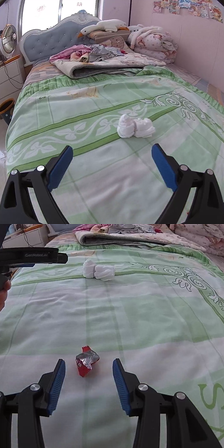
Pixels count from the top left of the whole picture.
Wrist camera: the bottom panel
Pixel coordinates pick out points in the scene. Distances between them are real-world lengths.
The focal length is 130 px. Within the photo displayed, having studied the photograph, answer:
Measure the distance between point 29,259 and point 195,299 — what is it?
33.4 cm

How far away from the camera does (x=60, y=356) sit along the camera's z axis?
0.536 feet

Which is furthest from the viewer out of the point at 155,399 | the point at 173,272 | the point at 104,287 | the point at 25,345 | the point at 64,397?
the point at 173,272

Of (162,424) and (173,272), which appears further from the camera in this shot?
(173,272)

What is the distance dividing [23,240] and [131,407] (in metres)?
1.910

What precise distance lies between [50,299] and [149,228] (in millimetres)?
1143

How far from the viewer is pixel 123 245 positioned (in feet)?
1.794

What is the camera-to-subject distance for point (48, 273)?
324mm

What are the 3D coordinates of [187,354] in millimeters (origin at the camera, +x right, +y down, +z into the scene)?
(112, 27, 172)

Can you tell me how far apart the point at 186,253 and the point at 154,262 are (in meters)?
0.373

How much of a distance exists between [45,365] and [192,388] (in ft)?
0.633

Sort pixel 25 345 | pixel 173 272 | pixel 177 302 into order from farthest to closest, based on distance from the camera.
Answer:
1. pixel 173 272
2. pixel 177 302
3. pixel 25 345

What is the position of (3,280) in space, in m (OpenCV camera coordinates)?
(-0.143, -0.074, 0.121)

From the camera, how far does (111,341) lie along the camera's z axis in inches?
7.22

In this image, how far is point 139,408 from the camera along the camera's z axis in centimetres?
6.8

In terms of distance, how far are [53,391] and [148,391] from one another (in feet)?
0.201

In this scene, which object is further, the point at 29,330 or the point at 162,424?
the point at 29,330

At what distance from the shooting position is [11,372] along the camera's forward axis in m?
0.137

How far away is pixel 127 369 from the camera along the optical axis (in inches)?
6.13

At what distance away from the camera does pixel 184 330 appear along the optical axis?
0.656 ft

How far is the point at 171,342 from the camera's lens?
184 millimetres

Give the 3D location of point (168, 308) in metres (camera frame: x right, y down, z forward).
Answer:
(0.111, -0.051, 0.236)

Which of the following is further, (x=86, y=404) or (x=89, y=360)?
(x=89, y=360)
